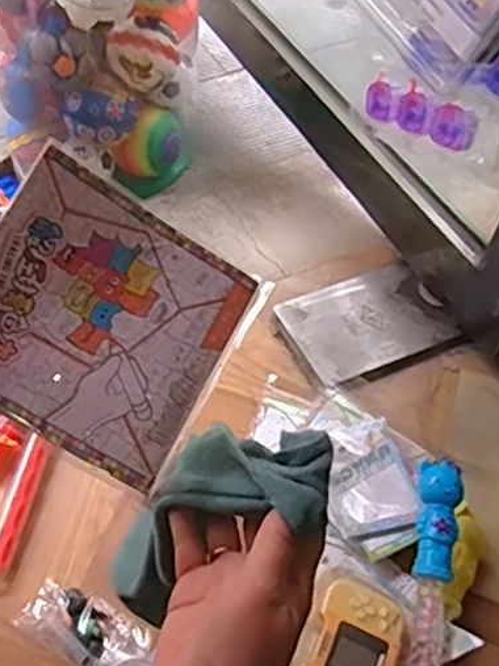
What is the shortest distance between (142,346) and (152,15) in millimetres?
736

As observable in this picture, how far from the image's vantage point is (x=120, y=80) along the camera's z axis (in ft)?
3.399

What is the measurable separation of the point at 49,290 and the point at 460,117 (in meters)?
0.538

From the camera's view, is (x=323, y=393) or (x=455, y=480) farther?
(x=323, y=393)

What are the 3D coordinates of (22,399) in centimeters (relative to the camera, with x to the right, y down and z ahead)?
(-12.1, 3.6, 38.5)

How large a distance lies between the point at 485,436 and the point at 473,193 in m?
0.394

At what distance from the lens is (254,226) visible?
1060 millimetres

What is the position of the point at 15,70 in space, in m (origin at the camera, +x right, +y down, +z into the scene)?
(-0.344, -0.384, 1.055)

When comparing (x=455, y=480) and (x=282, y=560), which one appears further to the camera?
(x=455, y=480)

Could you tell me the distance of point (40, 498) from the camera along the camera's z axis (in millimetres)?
763

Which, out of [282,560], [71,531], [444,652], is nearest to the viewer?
[282,560]

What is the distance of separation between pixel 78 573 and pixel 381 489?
0.315 m

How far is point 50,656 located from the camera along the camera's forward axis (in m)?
0.674

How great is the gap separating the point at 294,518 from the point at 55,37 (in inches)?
32.16

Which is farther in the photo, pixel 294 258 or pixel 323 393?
pixel 294 258

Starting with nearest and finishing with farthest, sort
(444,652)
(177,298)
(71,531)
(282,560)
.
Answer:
(282,560)
(177,298)
(444,652)
(71,531)

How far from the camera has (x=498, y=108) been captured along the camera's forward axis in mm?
729

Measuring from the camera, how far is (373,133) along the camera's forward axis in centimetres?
91.9

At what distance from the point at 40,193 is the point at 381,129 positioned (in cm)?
59.5

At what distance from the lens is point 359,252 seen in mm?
1010

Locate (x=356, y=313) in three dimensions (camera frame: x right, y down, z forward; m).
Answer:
(0.129, -0.024, 0.940)

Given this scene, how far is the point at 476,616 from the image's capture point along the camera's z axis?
2.417 ft

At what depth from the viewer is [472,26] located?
0.524 metres
